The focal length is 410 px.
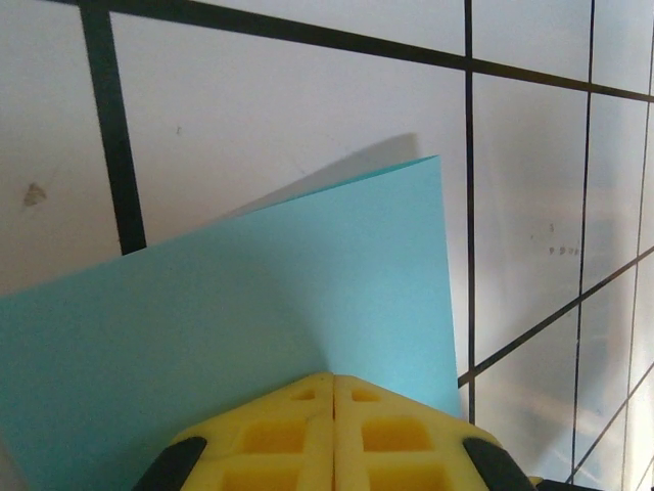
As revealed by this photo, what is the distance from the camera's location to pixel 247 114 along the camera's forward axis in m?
0.08

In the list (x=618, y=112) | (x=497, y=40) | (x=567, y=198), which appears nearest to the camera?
(x=497, y=40)

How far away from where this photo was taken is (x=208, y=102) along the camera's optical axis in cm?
7.1

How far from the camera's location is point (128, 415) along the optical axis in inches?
2.58

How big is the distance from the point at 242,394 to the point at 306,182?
4.5 cm

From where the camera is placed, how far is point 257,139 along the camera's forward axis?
7.7cm

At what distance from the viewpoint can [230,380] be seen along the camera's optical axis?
77 mm

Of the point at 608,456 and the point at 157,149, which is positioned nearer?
the point at 157,149

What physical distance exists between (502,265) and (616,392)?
0.19m

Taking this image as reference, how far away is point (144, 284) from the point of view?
0.215ft

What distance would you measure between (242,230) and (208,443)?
37mm

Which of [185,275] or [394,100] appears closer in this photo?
[185,275]

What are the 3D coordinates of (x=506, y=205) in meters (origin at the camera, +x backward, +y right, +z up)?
(-0.142, 0.064, 0.015)

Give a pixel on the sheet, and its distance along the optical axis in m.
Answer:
(254, 297), 0.079 m

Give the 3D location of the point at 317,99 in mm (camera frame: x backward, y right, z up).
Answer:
(-86, -2, 31)

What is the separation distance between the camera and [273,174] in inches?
3.17

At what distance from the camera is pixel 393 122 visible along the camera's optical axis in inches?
3.99

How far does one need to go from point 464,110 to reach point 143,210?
96 millimetres
